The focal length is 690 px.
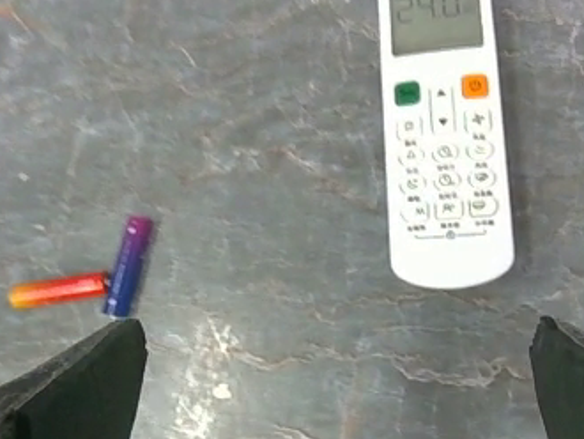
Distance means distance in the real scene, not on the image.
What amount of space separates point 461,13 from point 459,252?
0.323 feet

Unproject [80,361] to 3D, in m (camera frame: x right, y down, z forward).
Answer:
(-0.036, 0.024, 0.119)

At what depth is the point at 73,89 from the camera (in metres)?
0.33

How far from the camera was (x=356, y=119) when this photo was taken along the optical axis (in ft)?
0.98

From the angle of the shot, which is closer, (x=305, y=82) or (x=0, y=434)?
(x=0, y=434)

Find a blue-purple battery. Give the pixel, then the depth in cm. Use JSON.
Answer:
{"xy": [130, 264], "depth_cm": 29.5}

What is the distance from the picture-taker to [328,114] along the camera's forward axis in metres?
0.30

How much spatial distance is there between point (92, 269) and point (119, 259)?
1.8cm

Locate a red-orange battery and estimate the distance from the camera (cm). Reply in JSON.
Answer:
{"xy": [59, 292], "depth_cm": 29.8}

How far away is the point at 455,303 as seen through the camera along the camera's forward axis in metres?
0.27

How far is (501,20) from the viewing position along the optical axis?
0.29 meters

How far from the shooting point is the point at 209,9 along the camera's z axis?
327 millimetres

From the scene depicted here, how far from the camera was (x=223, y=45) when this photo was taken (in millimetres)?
320

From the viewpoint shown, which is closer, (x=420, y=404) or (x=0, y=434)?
(x=0, y=434)

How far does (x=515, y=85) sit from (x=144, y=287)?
0.18 meters

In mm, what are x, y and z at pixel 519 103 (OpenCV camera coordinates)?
(95, -48, 284)

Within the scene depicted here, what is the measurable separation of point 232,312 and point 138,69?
4.81 inches

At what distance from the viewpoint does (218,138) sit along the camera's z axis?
310mm

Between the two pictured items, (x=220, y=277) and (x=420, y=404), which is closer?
(x=420, y=404)
